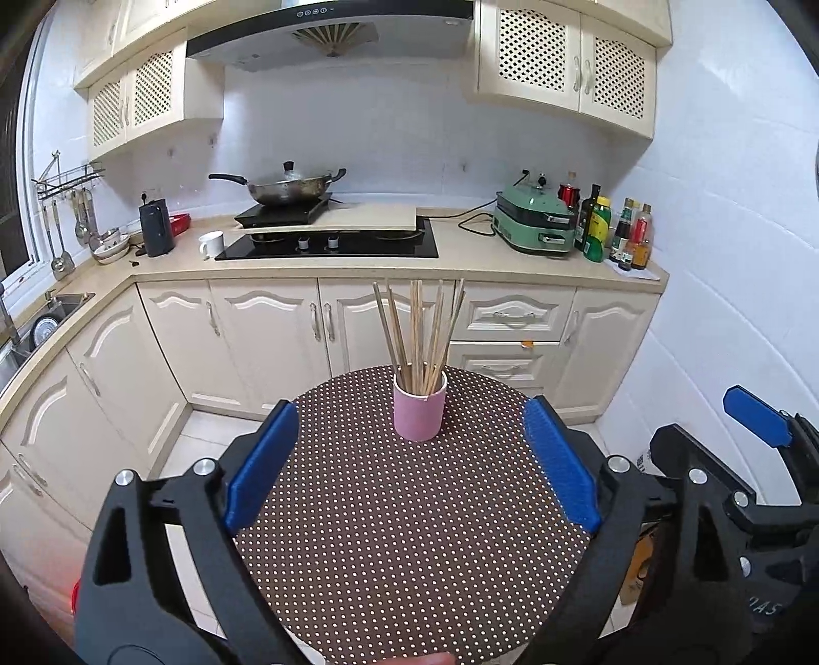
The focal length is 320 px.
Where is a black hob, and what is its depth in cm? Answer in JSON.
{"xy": [327, 245], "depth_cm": 94.7}
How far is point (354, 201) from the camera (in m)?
1.260
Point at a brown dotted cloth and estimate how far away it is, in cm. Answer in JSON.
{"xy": [409, 536], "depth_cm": 34.0}
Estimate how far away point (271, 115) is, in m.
1.051
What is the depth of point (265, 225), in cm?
91.7
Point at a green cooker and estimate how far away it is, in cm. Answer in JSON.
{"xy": [535, 225], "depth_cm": 92.1}
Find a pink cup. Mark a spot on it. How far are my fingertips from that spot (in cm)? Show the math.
Where the fingertips would meet: at (410, 399), depth ≈ 13.1 cm
Pink cup: at (420, 412), depth ≈ 44.1 cm
Ahead = object depth − fingertip depth = 44.1 − 13.1 = 31.0 cm
Right of the fingertips ≈ 1.4 cm
Down from the fingertips ≈ 10.2 cm
Total distance = √(ahead² + right² + down²) = √(31.0² + 1.4² + 10.2²) = 32.7 cm
